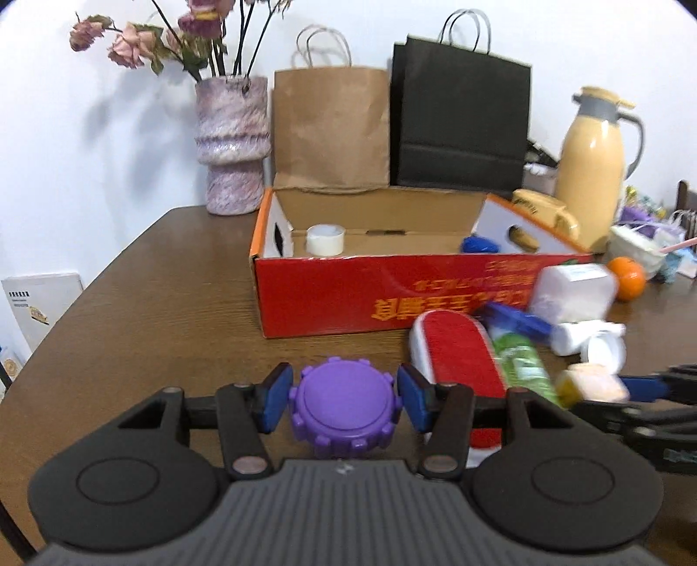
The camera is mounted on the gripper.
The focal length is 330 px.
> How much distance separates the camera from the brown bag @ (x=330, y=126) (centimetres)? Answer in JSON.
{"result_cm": 50.8}
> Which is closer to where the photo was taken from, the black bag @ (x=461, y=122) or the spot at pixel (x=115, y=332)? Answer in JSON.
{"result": "spot at pixel (x=115, y=332)"}
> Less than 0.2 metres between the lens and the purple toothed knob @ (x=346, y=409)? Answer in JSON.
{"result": true}
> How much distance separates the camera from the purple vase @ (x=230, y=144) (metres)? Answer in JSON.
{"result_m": 0.452}
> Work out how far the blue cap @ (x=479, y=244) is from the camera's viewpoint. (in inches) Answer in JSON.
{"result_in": 15.8}
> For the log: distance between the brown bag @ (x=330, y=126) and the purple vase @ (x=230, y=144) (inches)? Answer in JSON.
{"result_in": 6.8}
